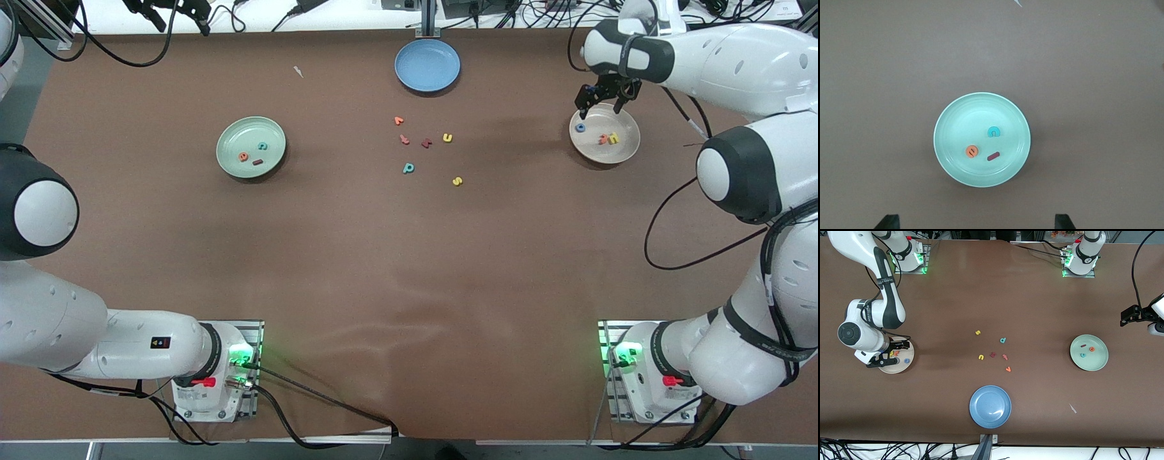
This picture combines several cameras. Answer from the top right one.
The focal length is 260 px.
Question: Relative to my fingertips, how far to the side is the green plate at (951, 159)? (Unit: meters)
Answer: Left by 0.080m

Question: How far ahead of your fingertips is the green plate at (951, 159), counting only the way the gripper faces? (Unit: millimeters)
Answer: About 381mm

